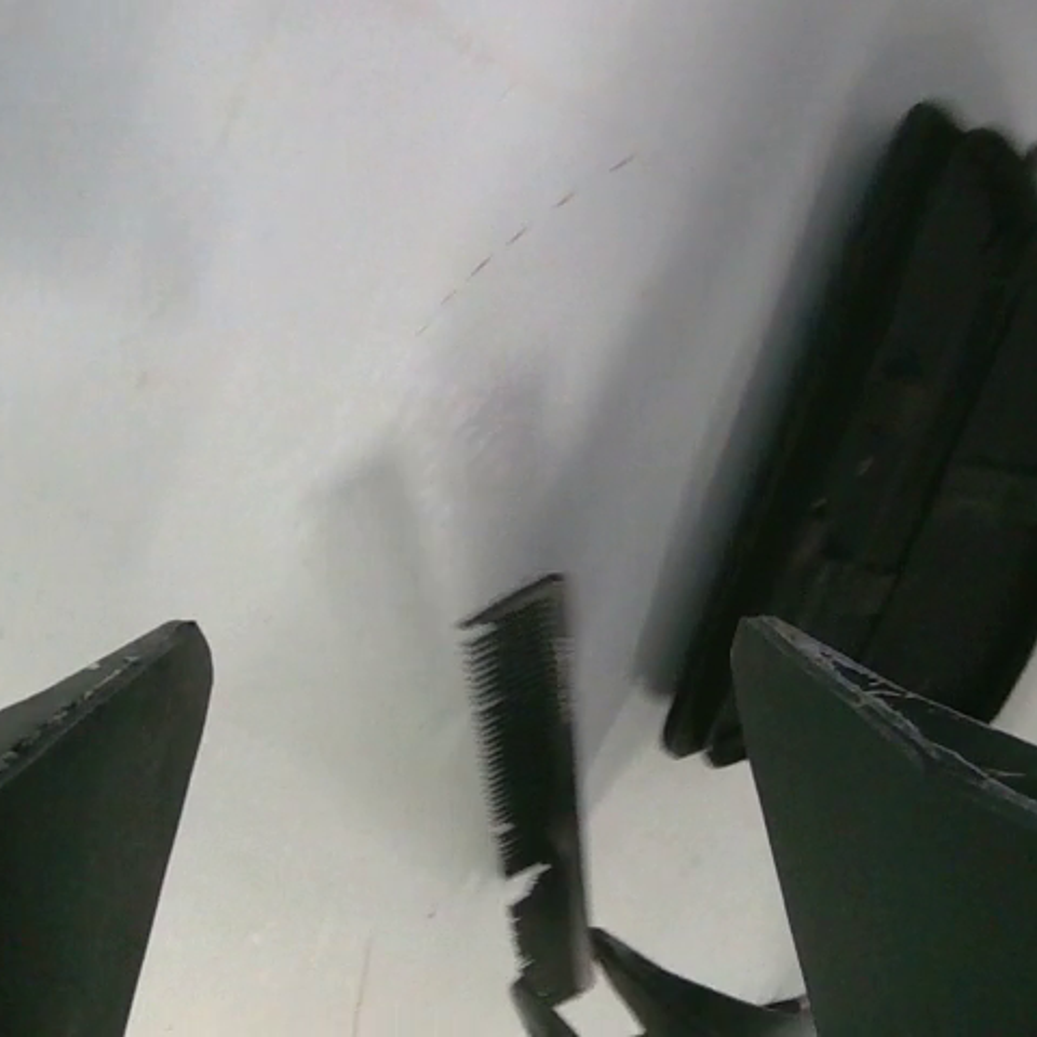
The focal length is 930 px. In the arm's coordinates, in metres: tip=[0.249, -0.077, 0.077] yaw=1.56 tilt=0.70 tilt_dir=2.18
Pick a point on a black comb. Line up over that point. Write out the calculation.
Black comb: at (519, 627)
Where the gripper would land: (276, 474)
Error right in the picture ≈ 0.039 m
Error up in the picture ≈ -0.036 m
Picture right, in the arm's axes = (cos(yaw), sin(yaw)) = (cos(1.56), sin(1.56)) = (0.011, 1.000)
Picture up, in the arm's axes = (-sin(yaw), cos(yaw)) = (-1.000, 0.011)
Move = error right × picture right + error up × picture up = 0.039 × (0.011, 1.000) + (-0.036) × (-1.000, 0.011) = (0.036, 0.039) m
Target = tip + move = (0.249, -0.077) + (0.036, 0.039) = (0.285, -0.038) m
Length of the move = √(0.036² + 0.039²) = 0.053 m
Lined up before moving (within 0.02 m)? 0.053 ≥ 0.02, so no
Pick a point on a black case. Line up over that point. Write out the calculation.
Black case: at (1001, 335)
Where the gripper would land: (276, 474)
Error right in the picture ≈ 0.280 m
Error up in the picture ≈ -0.015 m, ignoring height (the point only appears above the landing spot because of the viewpoint)
Picture right, in the arm's axes = (cos(yaw), sin(yaw)) = (cos(1.56), sin(1.56)) = (0.011, 1.000)
Picture up, in the arm's axes = (-sin(yaw), cos(yaw)) = (-1.000, 0.011)
Move = error right × picture right + error up × picture up = 0.280 × (0.011, 1.000) + (-0.015) × (-1.000, 0.011) = (0.018, 0.280) m
Target = tip + move = (0.249, -0.077) + (0.018, 0.280) = (0.267, 0.203) m
Length of the move = √(0.018² + 0.280²) = 0.281 m
Lined up before moving (within 0.02 m)? 0.281 ≥ 0.02, so no
